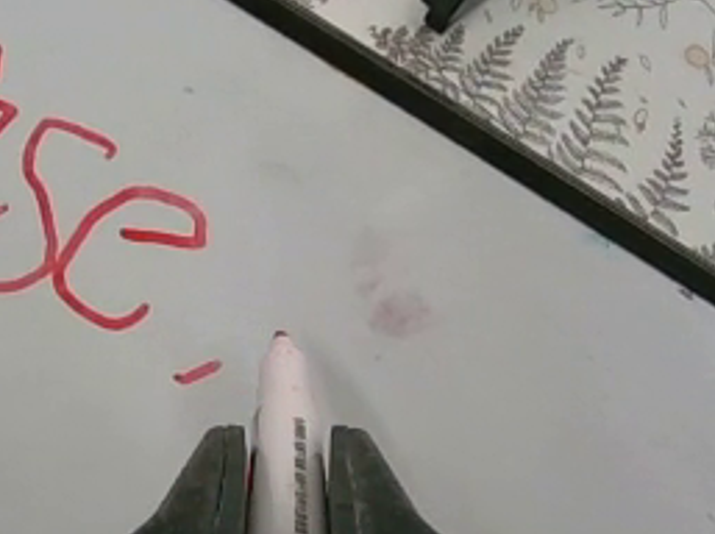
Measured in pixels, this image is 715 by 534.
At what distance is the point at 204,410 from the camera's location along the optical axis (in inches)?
8.86

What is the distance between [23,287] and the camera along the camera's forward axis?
0.23 m

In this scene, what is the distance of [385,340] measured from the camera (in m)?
0.21

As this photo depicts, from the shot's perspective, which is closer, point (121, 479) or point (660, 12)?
point (121, 479)

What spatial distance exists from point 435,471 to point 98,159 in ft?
0.30

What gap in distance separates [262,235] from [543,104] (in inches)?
7.70

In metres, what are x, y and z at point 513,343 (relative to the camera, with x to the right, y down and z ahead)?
(0.029, 0.014, 0.207)

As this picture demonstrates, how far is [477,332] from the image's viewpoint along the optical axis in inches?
8.17

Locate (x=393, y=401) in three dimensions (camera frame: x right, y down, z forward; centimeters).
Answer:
(0.7, 2.7, 21.5)

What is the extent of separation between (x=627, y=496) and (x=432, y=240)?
0.06m

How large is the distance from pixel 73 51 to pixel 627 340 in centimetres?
11.8

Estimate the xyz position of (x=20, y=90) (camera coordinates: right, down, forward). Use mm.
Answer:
(-67, -35, 215)

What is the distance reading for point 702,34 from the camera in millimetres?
396

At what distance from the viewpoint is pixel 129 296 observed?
222mm

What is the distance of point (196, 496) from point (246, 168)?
0.340 ft

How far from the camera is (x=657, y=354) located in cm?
20.1

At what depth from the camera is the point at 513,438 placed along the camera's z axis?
0.21 m

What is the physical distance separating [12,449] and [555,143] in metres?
0.22

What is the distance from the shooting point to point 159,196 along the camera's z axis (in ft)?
0.70

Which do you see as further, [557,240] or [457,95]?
[457,95]

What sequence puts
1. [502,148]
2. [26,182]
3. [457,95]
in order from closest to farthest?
[502,148]
[26,182]
[457,95]

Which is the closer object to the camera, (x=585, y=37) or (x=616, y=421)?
(x=616, y=421)

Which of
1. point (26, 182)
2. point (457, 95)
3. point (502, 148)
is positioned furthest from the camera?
point (457, 95)
